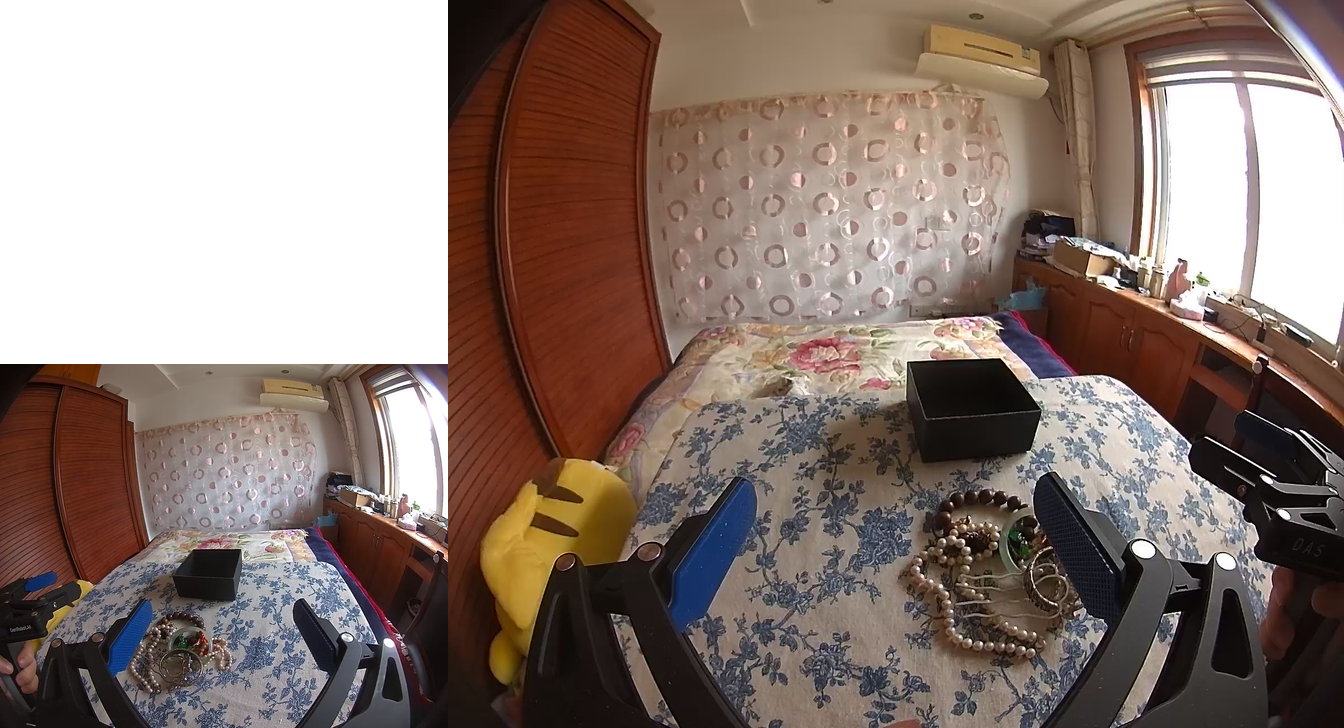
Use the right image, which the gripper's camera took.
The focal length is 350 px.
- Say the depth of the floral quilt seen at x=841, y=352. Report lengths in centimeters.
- Looks like 128.6 centimeters.
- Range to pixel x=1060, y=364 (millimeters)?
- It's about 1211 millimeters away.
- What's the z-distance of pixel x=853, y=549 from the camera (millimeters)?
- Around 260 millimeters.
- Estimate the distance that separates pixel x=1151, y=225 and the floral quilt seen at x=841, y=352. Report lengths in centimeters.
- It comes to 193.4 centimeters.
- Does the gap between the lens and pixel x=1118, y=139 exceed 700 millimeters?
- Yes
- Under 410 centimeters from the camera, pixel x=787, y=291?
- Yes
